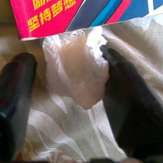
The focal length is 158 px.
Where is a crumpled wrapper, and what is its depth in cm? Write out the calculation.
Location: (73, 70)
Edge pixels: (46, 73), (108, 65)
Apparent size = sqrt((108 - 46)^2 + (73 - 65)^2) = 63 px
True size ≈ 3.5 cm
Depth = focal length * true size / apparent size = 158 * 3.5 / 63 = 8.8 cm
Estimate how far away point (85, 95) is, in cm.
8.4
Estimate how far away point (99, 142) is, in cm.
13.1
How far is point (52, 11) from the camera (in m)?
0.07
